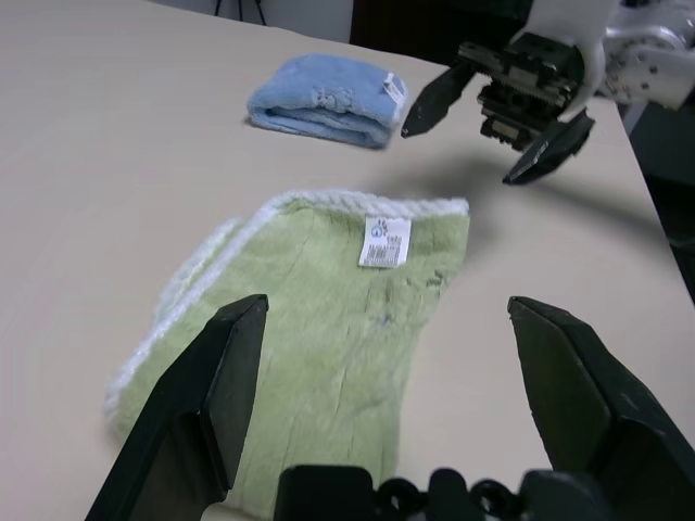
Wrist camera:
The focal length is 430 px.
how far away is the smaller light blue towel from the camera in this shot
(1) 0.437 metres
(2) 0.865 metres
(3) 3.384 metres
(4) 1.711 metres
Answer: 1
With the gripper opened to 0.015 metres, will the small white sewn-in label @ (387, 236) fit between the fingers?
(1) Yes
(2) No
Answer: 2
